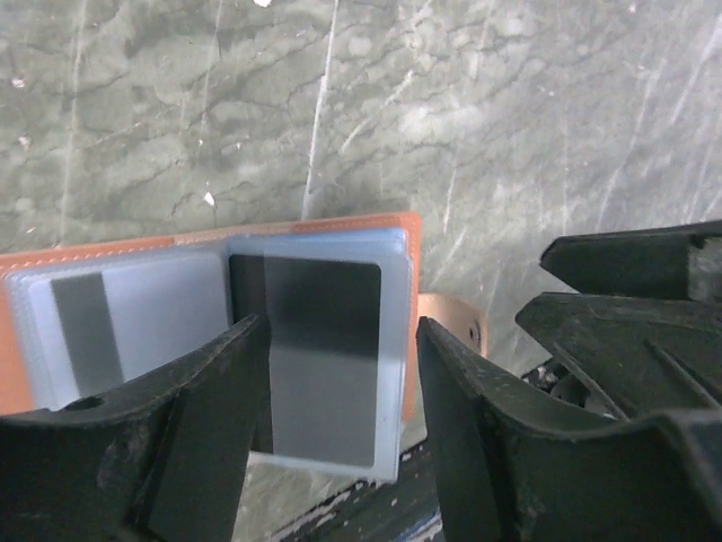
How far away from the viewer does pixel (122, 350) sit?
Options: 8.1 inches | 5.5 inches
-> 5.5 inches
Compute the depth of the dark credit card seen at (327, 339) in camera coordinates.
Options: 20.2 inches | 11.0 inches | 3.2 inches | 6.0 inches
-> 6.0 inches
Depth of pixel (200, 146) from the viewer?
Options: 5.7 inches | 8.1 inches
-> 5.7 inches
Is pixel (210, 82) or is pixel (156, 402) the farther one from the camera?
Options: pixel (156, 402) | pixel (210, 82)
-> pixel (210, 82)
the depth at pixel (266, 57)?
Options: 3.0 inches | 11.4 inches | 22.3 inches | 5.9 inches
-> 5.9 inches
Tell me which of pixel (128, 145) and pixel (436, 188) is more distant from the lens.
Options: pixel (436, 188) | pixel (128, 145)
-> pixel (436, 188)
